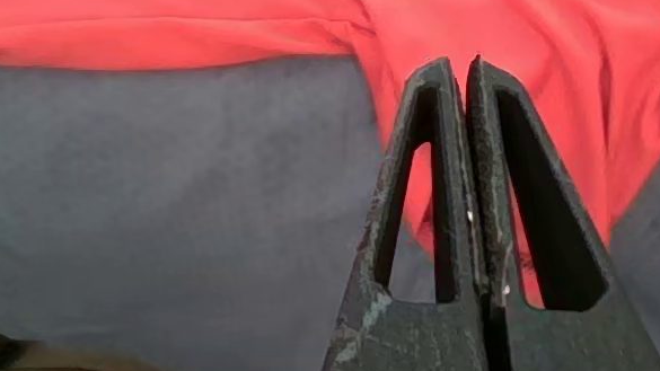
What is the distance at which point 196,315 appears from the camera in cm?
41.2

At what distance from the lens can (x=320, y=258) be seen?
34.0 cm

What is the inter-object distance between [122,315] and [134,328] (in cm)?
1.2

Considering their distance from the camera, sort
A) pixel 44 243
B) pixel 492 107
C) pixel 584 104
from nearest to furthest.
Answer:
pixel 492 107 < pixel 584 104 < pixel 44 243

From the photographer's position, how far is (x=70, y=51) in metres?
0.32

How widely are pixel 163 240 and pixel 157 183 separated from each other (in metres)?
0.04

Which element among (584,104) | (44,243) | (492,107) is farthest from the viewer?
(44,243)

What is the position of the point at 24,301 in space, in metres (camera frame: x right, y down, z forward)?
(-0.177, 0.066, 0.450)

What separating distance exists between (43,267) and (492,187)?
0.36 m

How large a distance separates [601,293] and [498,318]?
0.01m

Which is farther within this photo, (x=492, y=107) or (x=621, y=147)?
(x=621, y=147)

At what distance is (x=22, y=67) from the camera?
1.077 ft

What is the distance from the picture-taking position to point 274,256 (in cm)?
34.0

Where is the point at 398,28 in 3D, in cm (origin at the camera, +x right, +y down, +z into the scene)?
(2.8, -6.4, 29.1)

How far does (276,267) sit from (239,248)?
0.063 feet

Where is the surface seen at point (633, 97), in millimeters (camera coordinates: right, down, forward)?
(117, -34, 269)

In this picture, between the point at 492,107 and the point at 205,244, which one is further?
the point at 205,244

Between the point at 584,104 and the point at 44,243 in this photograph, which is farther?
the point at 44,243

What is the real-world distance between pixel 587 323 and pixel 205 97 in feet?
0.84

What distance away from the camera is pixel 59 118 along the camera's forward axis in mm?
330

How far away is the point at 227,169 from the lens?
1.059 ft

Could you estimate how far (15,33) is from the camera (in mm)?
316

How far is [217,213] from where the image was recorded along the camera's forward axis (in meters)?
0.33
